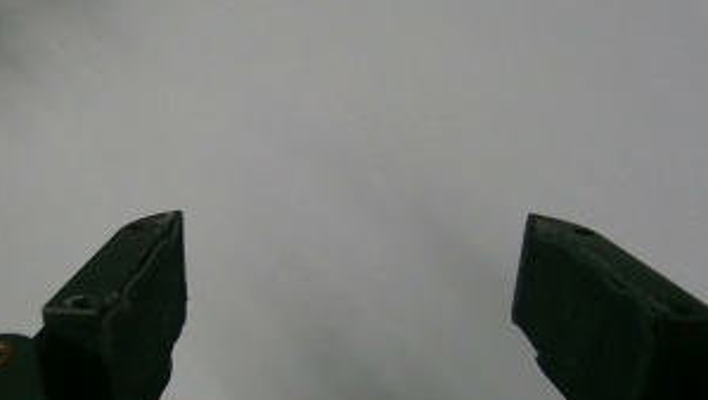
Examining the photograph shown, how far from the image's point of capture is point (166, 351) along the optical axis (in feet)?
0.277

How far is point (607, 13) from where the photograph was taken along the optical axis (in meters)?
0.261

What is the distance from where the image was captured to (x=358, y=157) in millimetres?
220

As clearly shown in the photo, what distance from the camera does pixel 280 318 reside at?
0.180 m

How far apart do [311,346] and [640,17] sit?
0.218m

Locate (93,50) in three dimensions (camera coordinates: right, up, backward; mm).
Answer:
(-147, 84, -276)

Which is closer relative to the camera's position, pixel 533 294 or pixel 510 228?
pixel 533 294

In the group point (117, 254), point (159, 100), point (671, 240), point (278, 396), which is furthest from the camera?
point (159, 100)

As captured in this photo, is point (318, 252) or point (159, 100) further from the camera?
point (159, 100)

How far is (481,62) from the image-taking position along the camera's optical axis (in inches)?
9.74

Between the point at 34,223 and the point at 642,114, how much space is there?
0.853ft

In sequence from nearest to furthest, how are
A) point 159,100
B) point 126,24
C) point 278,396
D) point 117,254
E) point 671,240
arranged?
point 117,254
point 278,396
point 671,240
point 159,100
point 126,24

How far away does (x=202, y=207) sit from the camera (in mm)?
210

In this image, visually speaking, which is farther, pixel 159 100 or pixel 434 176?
pixel 159 100

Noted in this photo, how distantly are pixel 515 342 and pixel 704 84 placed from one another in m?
0.146

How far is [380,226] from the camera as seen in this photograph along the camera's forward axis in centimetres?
20.0

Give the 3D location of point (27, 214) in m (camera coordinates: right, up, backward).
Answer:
(-0.144, -0.006, -0.213)

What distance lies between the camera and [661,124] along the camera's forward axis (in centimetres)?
22.0

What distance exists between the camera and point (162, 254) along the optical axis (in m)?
0.082

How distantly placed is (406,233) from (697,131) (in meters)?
0.123

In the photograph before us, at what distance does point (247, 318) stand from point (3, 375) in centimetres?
12.5

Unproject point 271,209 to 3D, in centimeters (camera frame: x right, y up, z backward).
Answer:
(-3.4, -0.4, -20.7)
